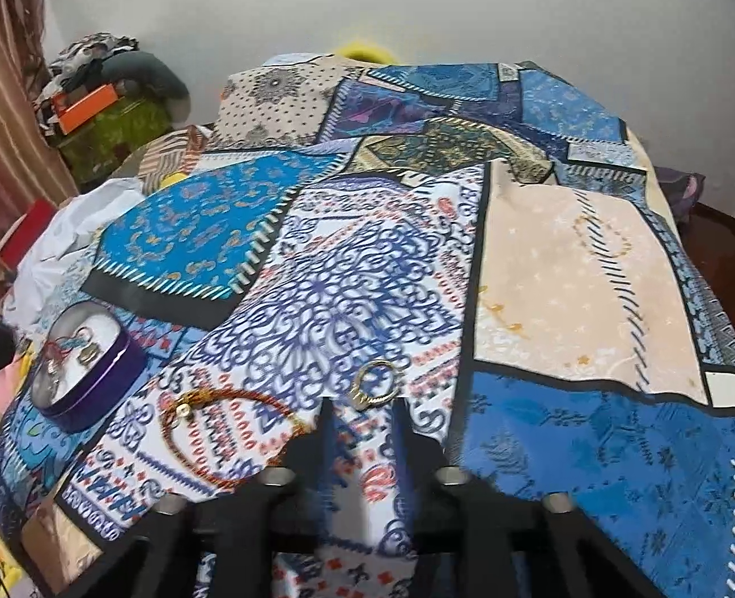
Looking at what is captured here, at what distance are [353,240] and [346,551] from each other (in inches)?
6.21

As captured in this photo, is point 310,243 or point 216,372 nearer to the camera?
point 216,372

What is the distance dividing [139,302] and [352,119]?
46.2 centimetres

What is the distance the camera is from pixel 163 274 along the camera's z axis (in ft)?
0.90

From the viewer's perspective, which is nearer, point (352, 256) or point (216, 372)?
point (216, 372)

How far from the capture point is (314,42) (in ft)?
3.75

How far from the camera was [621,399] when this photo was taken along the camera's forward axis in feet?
0.43

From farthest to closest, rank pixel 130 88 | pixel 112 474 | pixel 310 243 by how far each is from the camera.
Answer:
1. pixel 130 88
2. pixel 310 243
3. pixel 112 474

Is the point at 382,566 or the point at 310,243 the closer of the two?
the point at 382,566

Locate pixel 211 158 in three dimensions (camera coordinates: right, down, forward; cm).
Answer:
(-27.5, -25.5, 54.6)

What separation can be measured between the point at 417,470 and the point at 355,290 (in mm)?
108

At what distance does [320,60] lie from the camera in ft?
2.00

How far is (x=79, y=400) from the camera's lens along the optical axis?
16.5 cm

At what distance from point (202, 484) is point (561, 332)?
18.8 cm

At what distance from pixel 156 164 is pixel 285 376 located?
3.466 feet

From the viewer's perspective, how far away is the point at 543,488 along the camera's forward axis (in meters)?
0.11

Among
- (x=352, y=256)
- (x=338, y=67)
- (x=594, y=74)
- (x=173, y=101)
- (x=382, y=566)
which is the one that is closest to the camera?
(x=382, y=566)

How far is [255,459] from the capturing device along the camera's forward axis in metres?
0.13

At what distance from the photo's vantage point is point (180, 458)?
12.8cm

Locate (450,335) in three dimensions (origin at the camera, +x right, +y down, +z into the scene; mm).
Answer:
(40, 17, 163)

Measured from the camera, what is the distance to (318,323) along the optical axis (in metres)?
0.17

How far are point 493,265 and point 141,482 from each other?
0.719ft

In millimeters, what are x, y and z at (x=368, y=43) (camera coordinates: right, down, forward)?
(13, -1014, 1123)
